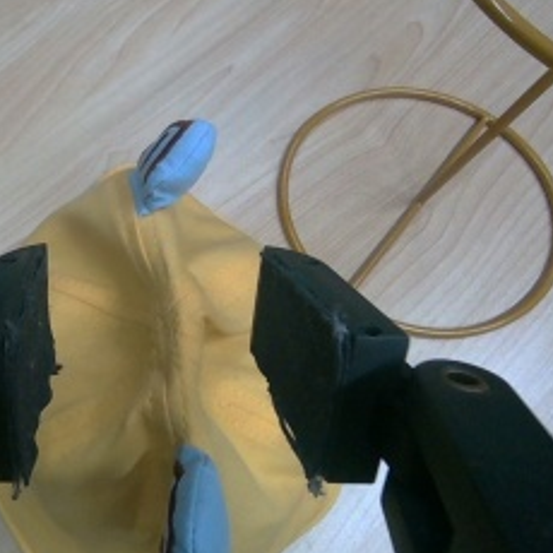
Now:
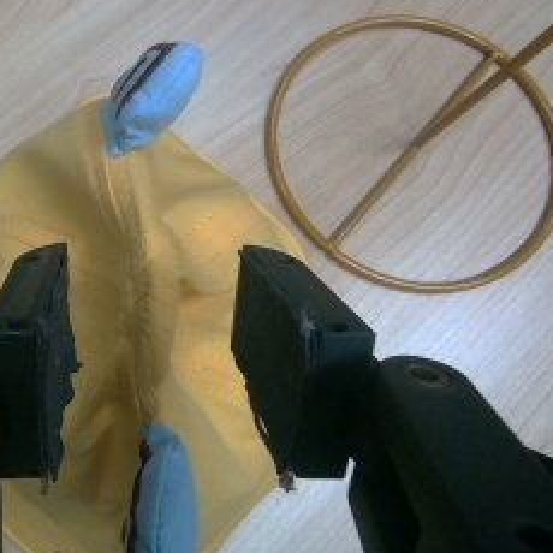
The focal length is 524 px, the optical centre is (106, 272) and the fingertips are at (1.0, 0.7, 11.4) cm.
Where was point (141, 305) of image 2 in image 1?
[171, 340]
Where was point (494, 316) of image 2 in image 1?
[509, 359]
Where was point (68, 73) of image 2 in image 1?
[95, 147]
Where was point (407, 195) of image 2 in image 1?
[414, 248]
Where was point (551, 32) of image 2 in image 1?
[531, 94]
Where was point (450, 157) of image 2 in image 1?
[453, 211]
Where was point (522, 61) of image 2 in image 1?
[508, 120]
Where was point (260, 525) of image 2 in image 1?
out of view
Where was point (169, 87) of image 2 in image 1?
[189, 156]
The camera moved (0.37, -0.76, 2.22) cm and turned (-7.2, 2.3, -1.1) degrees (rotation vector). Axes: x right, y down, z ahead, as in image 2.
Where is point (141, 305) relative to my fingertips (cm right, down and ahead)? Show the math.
Match in image 1: (171, 340)
Lens distortion: small
Without the rotation = (171, 340) rotated by (7.2, -2.3, 1.1) degrees = (149, 275)
Shift in y = 275 - 305 = -30 px
Pixels from centre = 275 - 272 = 3 px
Depth = (focal length * move down - pixels from centre * move ahead) / shift = (524 * (-0.76) - 3 * 2.22) / (-30) = (-398.24 - 6.66) / (-30) = -404.9 / (-30) = 13.5 cm
Right of the camera = (x - centre x) * depth / focal length = (141 - 106) * 13.5 / 524 = 0.9 cm
Down from the camera = (y - centre y) * depth / focal length = (305 - 272) * 13.5 / 524 = 0.9 cm
Offset = (right, down, depth) - fingertips = (0.9, 0.9, 13.5) - (1.0, 0.7, 11.4) = (-0.1, 0.2, 2.1) cm
Between the fingers? no
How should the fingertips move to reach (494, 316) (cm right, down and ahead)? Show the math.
Match in image 1: (509, 359)
Lens distortion: small
Without the rotation = (509, 359) rotated by (7.2, -2.3, 1.1) degrees = (470, 298)
Shift in x = 470 - 494 = -24 px
Pixels from centre = 470 - 106 = 364 px
Depth = (focal length * move right - pixels from centre * move ahead) / shift = (524 * 0.37 - 364 * 2.22) / (-24) = (193.88 - 808.08) / (-24) = -614.2 / (-24) = 25.6 cm
Right of the camera ~ 19.2 cm
Down from the camera ~ 2.2 cm
Offset = (right, down, depth) - fingertips = (19.2, 2.2, 25.6) - (1.0, 0.7, 11.4) = (18.2, 1.5, 14.2) cm
Between the fingers? no
